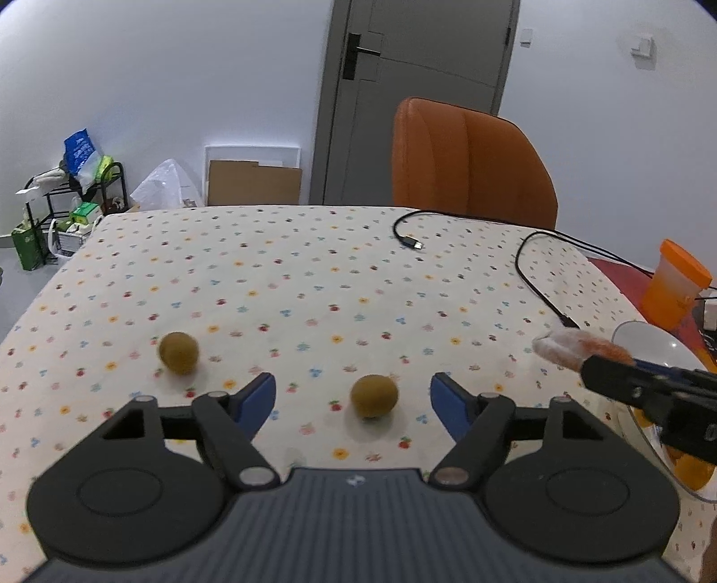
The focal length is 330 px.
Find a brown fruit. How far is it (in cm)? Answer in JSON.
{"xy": [374, 393], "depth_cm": 17.7}
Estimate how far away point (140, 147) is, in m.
1.26
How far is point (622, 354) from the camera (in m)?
0.13
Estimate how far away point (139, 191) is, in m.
1.20
